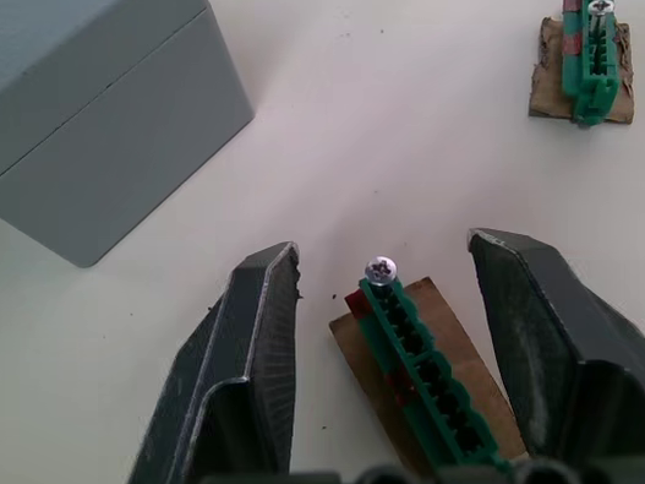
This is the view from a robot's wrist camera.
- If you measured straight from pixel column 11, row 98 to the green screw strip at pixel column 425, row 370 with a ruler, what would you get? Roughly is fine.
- 4 in.
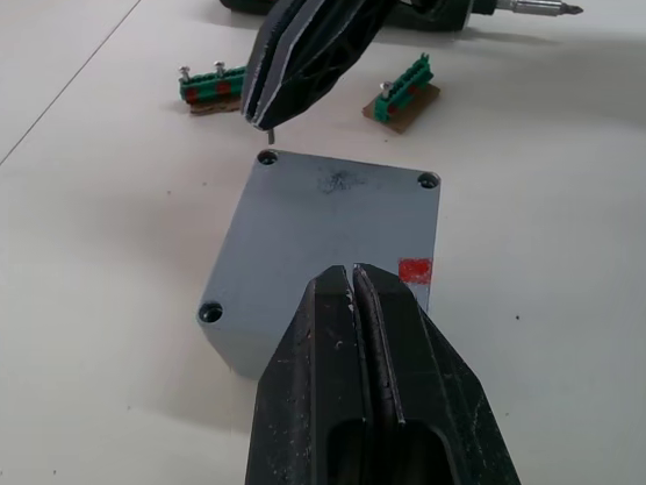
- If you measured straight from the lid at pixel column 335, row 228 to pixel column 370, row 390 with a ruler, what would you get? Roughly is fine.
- 4 in.
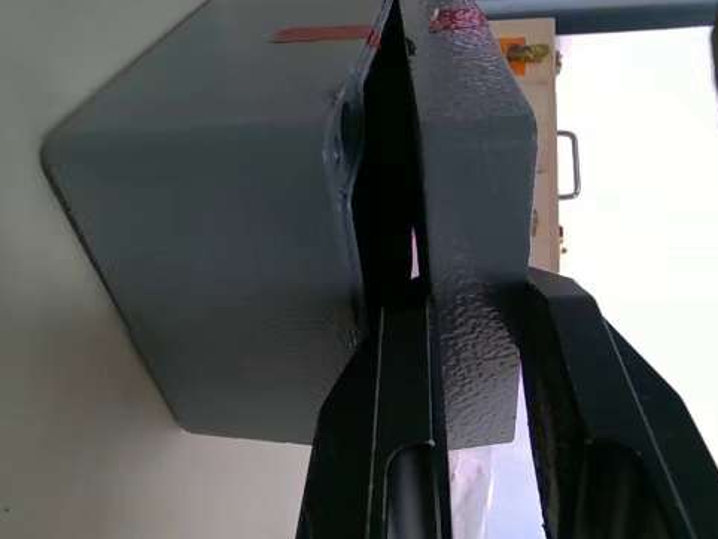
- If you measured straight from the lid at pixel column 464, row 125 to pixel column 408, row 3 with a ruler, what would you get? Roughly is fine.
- 3 in.
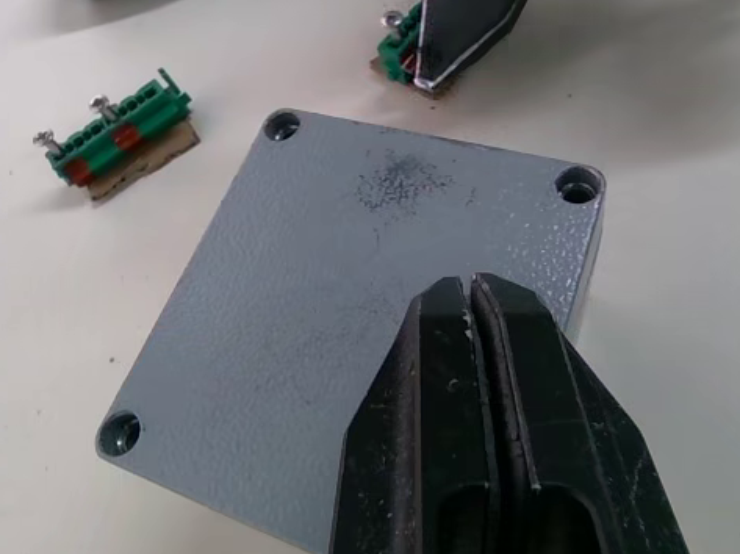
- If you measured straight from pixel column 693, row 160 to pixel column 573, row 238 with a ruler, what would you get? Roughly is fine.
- 3 in.
